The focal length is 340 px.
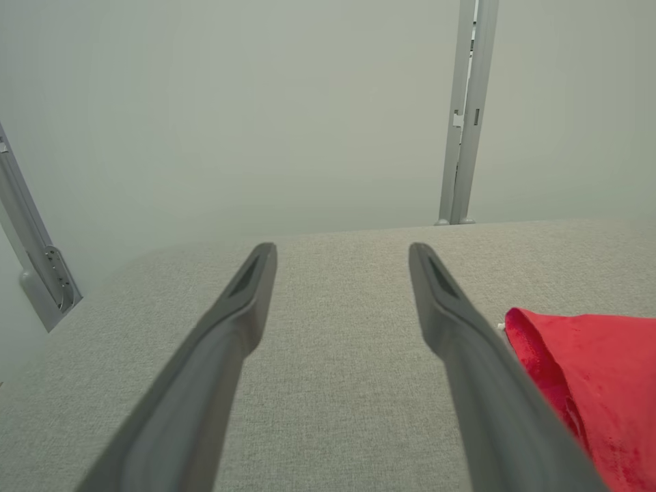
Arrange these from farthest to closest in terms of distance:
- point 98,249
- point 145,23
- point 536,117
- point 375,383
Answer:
point 98,249, point 536,117, point 145,23, point 375,383

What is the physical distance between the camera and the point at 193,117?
697mm

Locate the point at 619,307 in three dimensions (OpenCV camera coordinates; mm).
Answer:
(289, 61, 323)

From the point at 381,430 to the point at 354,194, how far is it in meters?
0.613

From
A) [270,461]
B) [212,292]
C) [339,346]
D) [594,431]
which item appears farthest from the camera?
[212,292]

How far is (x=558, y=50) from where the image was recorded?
659 mm

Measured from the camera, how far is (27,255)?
707mm

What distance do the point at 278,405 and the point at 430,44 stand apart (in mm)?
698

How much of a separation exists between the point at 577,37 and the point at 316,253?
0.708 m

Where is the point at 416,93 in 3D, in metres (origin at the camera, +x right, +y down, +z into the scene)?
(0.188, -0.322, 0.693)

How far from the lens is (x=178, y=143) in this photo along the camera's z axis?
722 millimetres

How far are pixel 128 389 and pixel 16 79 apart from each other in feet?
2.440

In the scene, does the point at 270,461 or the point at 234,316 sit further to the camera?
the point at 270,461

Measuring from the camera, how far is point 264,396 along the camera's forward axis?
0.267 metres

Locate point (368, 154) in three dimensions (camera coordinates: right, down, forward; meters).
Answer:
(0.094, -0.207, 0.751)

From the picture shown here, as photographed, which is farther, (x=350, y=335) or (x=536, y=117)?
(x=536, y=117)

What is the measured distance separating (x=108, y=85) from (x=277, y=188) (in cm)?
40.0

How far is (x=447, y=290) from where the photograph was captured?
90 millimetres

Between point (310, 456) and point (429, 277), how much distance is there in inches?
7.63

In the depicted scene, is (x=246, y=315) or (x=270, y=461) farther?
(x=270, y=461)

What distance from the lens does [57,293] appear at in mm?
861

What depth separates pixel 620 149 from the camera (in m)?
0.756

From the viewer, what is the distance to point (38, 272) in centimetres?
80.6
